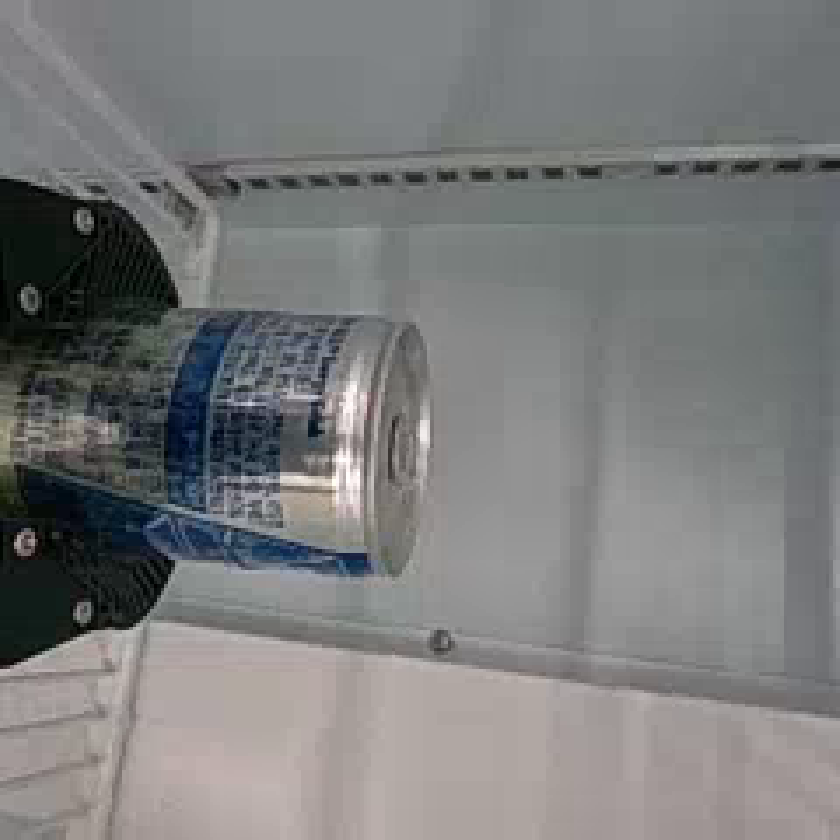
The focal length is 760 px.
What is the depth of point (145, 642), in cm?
31.3
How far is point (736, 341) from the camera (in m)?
0.300
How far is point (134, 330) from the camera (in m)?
0.170
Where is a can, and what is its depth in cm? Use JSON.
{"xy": [211, 432], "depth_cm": 15.4}
